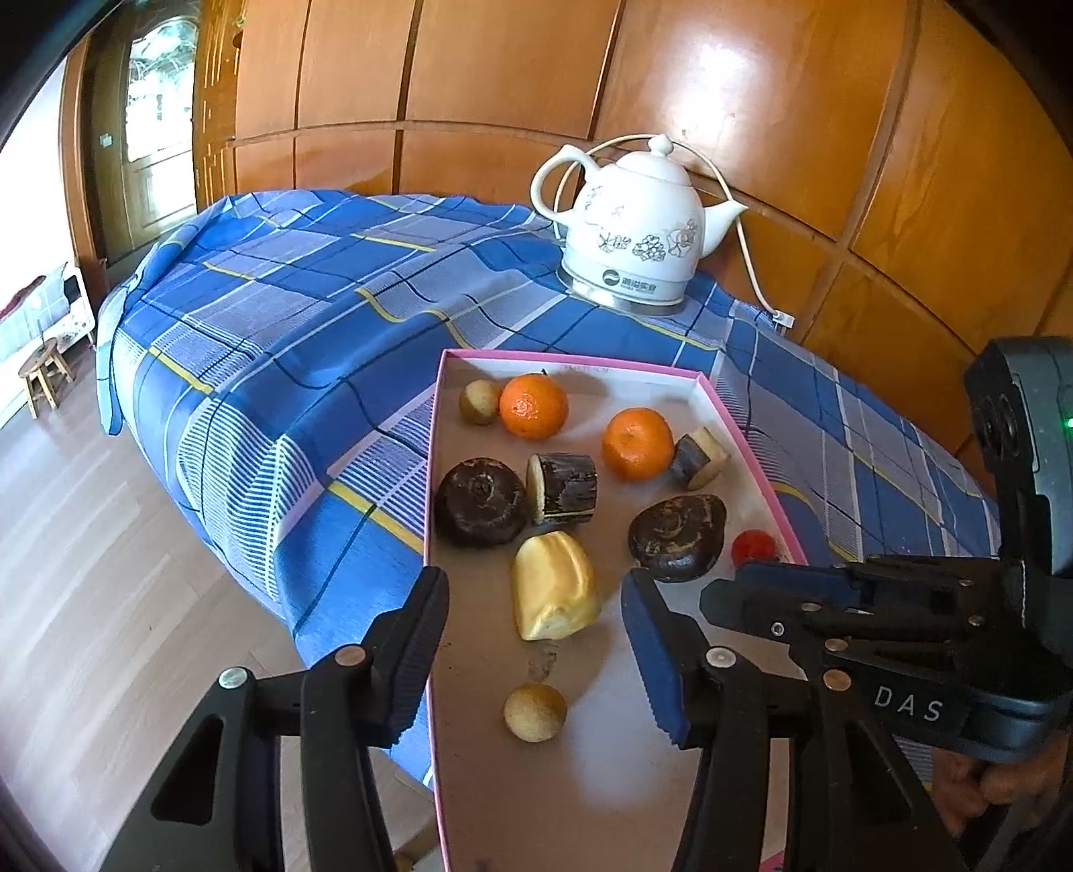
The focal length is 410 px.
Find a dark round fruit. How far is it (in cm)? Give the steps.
Location: (478, 507)
Opposite edges: (433, 511), (525, 494)
Span in pixels = sqrt((525 - 433)^2 + (511 - 494)^2) = 94 px
Real span: about 4.2 cm
Distance = focal length * real span / span in pixels = 410 * 4.2 / 94 = 18.3 cm
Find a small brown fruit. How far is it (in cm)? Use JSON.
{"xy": [534, 710], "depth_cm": 12.8}
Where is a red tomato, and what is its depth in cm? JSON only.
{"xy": [754, 543], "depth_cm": 19.5}
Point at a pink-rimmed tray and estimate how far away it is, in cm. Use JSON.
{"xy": [597, 797], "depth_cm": 12.3}
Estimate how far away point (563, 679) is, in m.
0.158
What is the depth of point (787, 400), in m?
0.349
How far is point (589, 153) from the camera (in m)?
0.455
